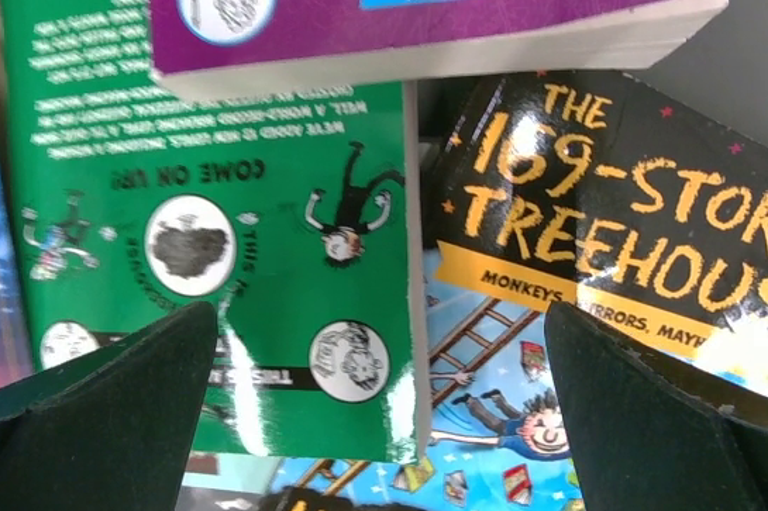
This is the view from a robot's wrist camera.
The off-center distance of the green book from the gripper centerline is 4 centimetres left.
